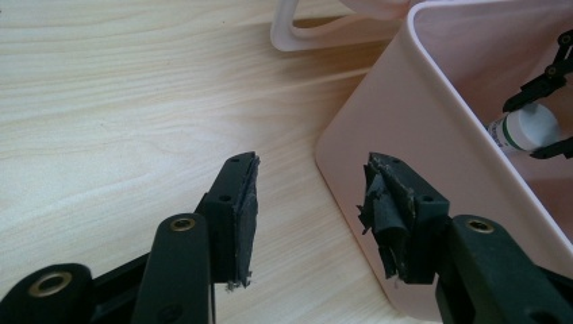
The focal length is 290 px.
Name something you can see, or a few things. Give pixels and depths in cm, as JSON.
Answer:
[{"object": "box", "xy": [407, 135], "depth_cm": 14.5}]

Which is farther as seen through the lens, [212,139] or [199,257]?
[212,139]

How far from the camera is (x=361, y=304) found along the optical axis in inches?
7.80

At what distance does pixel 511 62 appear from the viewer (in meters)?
0.26

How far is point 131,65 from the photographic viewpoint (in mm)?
223

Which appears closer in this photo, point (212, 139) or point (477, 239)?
point (477, 239)

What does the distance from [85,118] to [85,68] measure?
0.140 feet

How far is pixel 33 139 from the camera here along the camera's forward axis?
0.18 meters

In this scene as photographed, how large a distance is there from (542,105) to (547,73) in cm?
5.2

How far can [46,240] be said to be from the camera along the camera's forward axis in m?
0.16

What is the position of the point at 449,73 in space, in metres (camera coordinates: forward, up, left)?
(0.245, 0.075, -0.137)

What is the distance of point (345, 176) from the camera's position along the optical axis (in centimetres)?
20.0

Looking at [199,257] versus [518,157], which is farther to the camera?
[518,157]

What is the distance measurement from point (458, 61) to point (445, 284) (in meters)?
0.21

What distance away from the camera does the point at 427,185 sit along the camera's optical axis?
0.269 ft

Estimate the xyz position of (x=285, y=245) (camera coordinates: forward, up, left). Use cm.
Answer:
(20.0, -5.7, 0.0)

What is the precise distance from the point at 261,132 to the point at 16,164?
15.4cm

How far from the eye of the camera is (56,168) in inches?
7.02
